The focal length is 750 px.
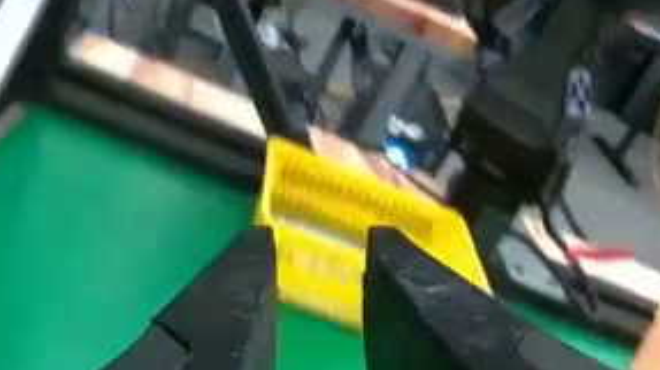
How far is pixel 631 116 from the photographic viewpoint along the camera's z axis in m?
4.902

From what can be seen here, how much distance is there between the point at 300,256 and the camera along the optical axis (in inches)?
17.32

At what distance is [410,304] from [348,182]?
1.458 ft

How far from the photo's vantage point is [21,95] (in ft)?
1.669

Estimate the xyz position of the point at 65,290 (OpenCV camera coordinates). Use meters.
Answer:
(-0.138, 0.055, 0.381)

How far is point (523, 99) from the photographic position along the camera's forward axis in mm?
539

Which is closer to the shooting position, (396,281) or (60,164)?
(396,281)

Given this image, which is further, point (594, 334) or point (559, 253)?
point (559, 253)

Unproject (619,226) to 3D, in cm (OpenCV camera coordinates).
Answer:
(130.8, 18.2, 354.7)

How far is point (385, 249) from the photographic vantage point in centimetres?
9.9

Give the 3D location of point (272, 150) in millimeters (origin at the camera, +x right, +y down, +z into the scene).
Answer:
(-40, -24, 502)

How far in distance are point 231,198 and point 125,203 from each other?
8.9cm

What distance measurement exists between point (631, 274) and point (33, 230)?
59.6 cm

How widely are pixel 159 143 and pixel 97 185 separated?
7.8cm

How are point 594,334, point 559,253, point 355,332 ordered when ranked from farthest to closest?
point 559,253
point 594,334
point 355,332

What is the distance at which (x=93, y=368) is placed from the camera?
13.65 inches

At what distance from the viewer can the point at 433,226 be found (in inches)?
21.64

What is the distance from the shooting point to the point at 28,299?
363 mm

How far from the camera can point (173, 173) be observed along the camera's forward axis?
533 mm

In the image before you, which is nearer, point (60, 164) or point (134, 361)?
point (134, 361)

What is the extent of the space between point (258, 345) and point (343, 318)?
396mm

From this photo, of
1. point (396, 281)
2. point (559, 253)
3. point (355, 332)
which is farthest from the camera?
point (559, 253)

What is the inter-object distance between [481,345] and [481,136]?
1.622 feet
